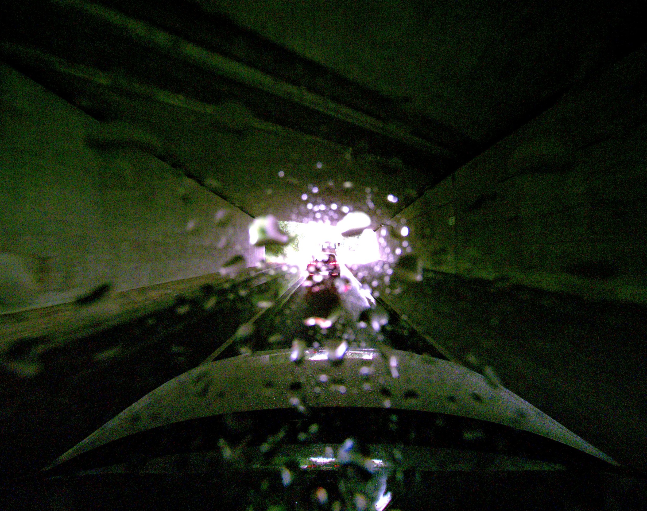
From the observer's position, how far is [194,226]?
14.5 m

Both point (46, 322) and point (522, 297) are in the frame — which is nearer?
point (46, 322)

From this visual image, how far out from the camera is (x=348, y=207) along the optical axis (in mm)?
23038

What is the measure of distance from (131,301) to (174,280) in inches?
180

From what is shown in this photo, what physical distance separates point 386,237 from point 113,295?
1001 inches

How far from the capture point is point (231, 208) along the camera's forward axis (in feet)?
65.6

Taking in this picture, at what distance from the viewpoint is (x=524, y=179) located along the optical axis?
8469mm

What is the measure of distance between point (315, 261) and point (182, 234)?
23.1ft

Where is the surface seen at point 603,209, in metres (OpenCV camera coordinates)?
(6.58, -1.07, 6.10)

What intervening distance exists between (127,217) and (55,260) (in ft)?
9.78

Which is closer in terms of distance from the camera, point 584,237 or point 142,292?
point 584,237

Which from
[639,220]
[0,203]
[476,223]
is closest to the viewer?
[639,220]

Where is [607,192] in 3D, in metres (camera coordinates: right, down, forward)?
(6.58, -1.44, 6.01)

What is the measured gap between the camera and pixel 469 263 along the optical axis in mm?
12097

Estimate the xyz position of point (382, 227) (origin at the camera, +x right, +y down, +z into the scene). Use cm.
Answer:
(710, -328, 3129)

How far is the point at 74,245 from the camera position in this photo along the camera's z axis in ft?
25.0

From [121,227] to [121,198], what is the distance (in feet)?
3.47

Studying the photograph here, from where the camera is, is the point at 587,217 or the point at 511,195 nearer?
the point at 587,217

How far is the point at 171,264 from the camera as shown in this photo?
483 inches

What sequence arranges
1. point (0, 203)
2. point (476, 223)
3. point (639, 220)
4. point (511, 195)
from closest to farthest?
point (639, 220) < point (0, 203) < point (511, 195) < point (476, 223)

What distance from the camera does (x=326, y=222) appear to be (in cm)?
3139

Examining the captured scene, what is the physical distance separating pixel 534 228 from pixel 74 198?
1407 cm

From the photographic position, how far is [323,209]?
24.2 meters
